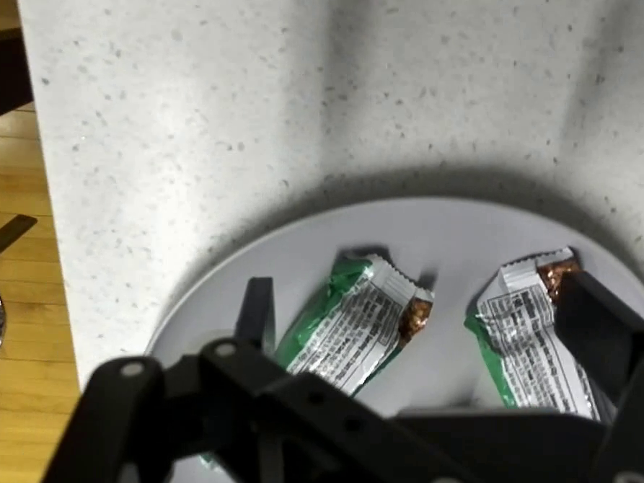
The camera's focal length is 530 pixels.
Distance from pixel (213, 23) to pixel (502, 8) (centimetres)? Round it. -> 10 cm
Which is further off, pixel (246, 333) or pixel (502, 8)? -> pixel (502, 8)
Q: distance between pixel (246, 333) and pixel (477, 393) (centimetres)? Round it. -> 18 cm
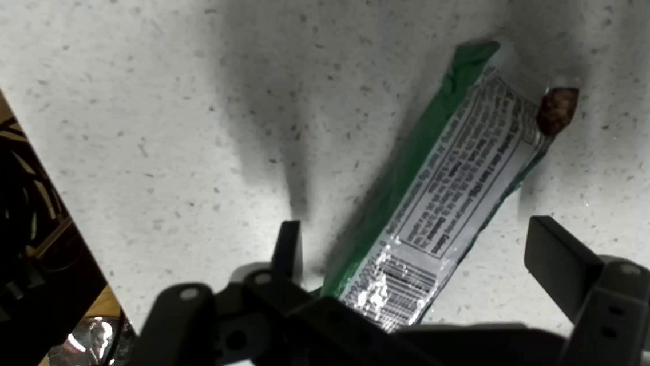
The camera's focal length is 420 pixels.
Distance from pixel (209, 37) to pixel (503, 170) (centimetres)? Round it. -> 11 cm
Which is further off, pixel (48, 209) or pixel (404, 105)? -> pixel (48, 209)
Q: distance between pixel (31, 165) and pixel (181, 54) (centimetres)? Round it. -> 35 cm
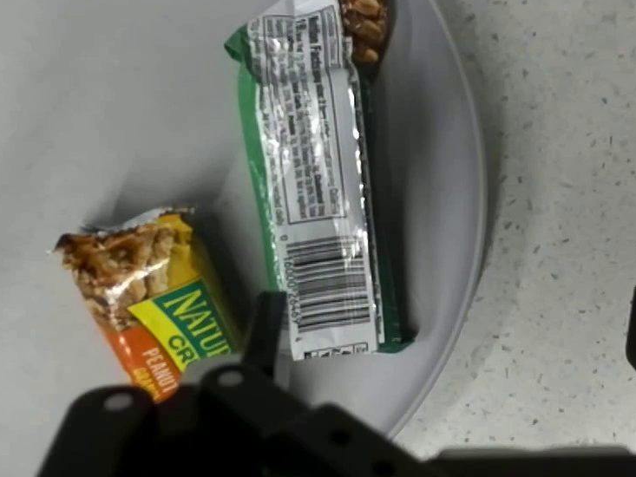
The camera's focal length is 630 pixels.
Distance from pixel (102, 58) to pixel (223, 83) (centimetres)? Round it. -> 4 cm
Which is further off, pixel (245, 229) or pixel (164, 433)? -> pixel (245, 229)
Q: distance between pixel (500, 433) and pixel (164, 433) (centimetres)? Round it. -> 19 cm
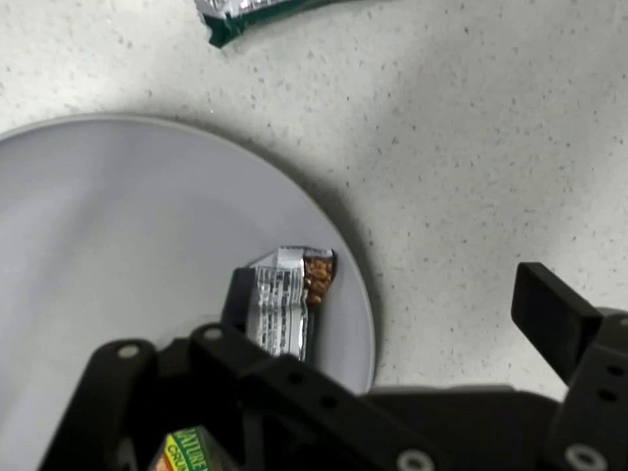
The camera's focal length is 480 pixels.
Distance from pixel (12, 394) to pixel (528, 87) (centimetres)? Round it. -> 33 cm
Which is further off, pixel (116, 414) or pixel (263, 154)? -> pixel (263, 154)
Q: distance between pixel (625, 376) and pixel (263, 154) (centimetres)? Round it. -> 19 cm
